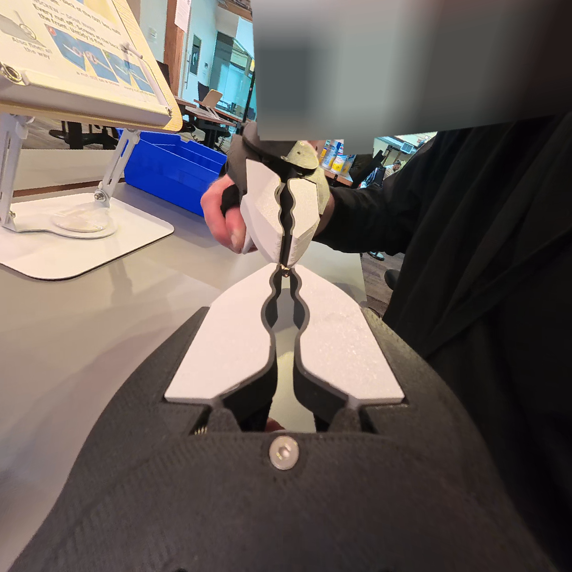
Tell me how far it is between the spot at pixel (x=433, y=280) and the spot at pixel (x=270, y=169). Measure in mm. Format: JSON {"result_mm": 210}
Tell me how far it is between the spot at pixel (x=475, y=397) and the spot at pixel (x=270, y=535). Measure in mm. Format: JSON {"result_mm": 235}
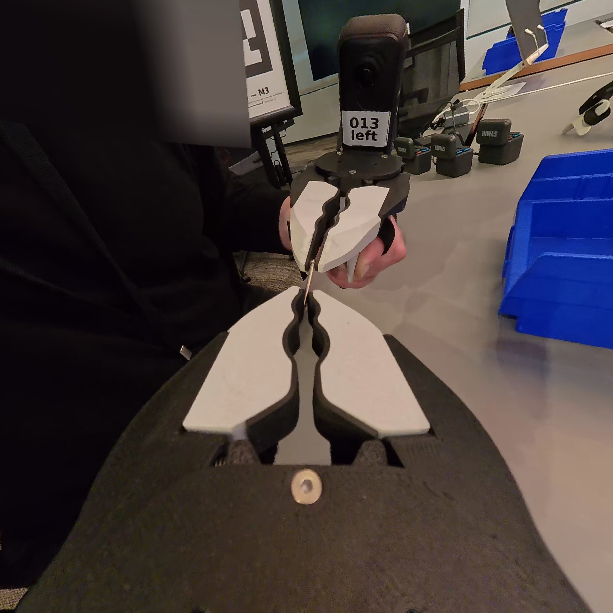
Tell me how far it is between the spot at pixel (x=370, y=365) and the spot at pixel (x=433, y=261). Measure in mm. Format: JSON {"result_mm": 355}
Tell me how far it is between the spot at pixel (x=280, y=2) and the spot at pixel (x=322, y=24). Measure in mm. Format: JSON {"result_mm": 3575}
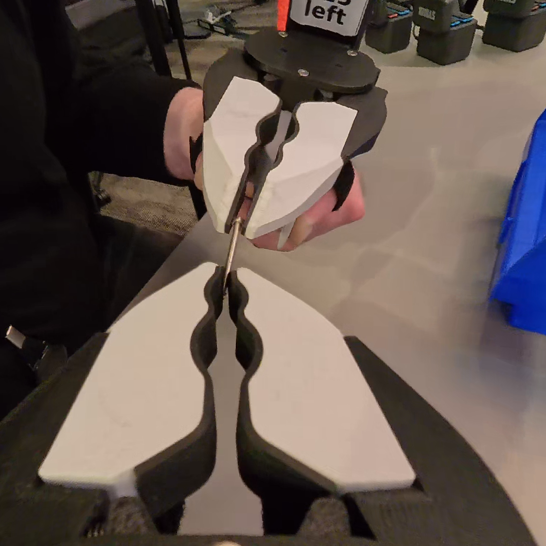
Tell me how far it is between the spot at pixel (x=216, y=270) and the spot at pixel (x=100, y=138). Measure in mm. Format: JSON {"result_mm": 268}
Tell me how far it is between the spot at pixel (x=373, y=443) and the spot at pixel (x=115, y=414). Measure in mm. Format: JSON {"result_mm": 48}
